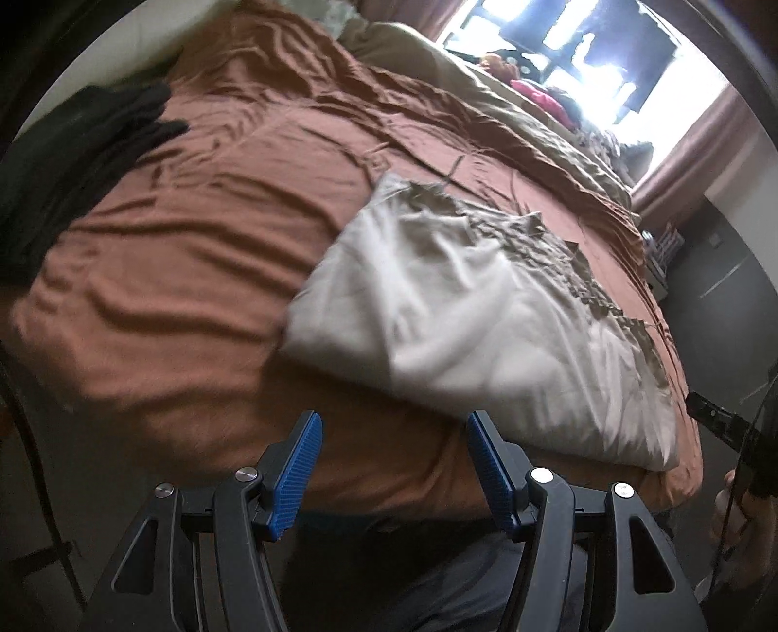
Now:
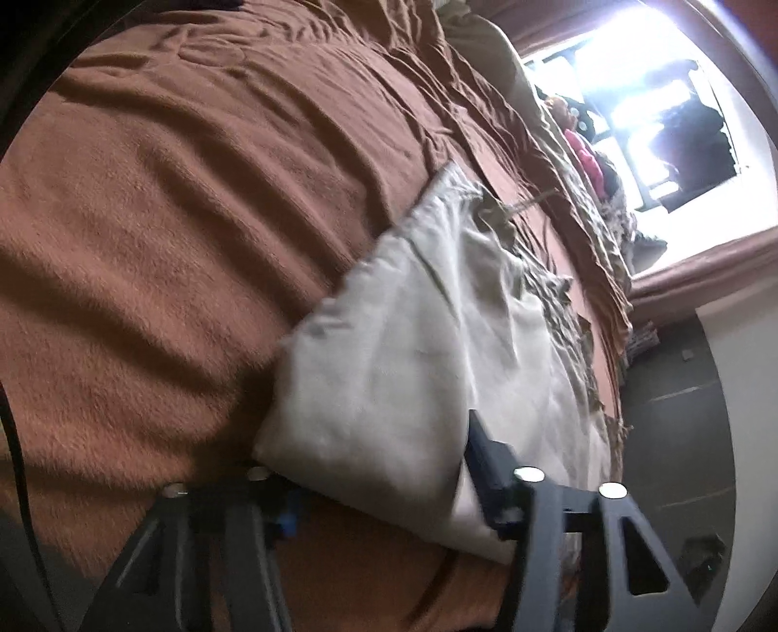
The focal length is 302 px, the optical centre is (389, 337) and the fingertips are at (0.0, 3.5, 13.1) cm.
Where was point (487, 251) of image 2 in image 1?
[418, 223]
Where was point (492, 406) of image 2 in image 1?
[440, 316]
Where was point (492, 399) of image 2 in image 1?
[440, 312]
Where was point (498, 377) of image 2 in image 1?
[448, 299]
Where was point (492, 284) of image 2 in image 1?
[430, 243]
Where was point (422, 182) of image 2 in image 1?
[366, 197]
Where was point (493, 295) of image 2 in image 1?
[433, 250]
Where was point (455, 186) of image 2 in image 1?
[387, 190]
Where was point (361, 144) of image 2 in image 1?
[312, 194]
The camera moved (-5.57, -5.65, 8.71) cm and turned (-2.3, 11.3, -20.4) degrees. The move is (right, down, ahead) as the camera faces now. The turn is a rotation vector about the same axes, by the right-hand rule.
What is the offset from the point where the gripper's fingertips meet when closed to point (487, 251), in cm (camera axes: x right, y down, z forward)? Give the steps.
Same point in image 1: (418, 223)
Lens distortion: small
Corrected for the turn = (418, 223) rotated by (2.3, -11.3, 20.4) degrees = (400, 218)
Parallax in x = 400 - 487 = -87 px
Pixels from centre = 400 - 389 = 11 px
Depth = (focal length * move right - pixels from centre * move ahead) / parallax = (302 * (-5.57) - 11 * 8.71) / (-87) = (-1682.14 - 95.81) / (-87) = -1777.95 / (-87) = 20.4 cm
Right of the camera: about 7.2 cm
Down from the camera: about -6.3 cm
From the fingertips = (right, down, depth) - fingertips = (7.2, -6.3, 20.4) - (0.0, 3.5, 13.1) = (7.2, -9.8, 7.3) cm
Between the fingers? no
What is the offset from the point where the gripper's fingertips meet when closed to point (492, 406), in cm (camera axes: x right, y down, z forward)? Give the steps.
Same point in image 1: (440, 316)
Lens distortion: small
Corrected for the turn = (440, 316) rotated by (2.3, -11.3, 20.4) degrees = (387, 313)
Parallax in x = 387 - 492 = -105 px
Pixels from centre = 387 - 389 = -2 px
Depth = (focal length * move right - pixels from centre * move ahead) / parallax = (302 * (-5.57) - (-2) * 8.71) / (-105) = (-1682.14 - (-17.42)) / (-105) = -1664.72 / (-105) = 15.9 cm
Right of the camera: about 5.7 cm
Down from the camera: about 3.8 cm
From the fingertips = (right, down, depth) - fingertips = (5.7, 3.8, 15.9) - (0.0, 3.5, 13.1) = (5.7, 0.3, 2.8) cm
Between the fingers? no
